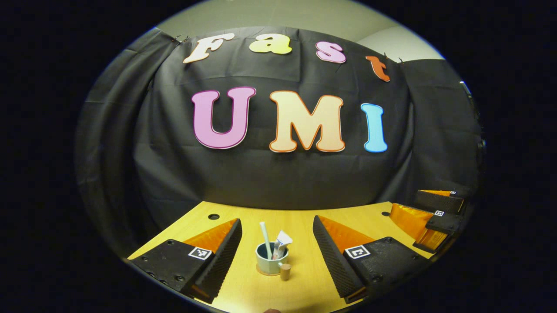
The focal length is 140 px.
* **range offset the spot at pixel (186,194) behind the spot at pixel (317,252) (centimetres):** 27.2
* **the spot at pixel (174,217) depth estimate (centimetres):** 58.5
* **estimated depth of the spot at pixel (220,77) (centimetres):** 53.3
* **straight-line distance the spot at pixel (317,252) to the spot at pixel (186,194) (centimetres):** 66.3
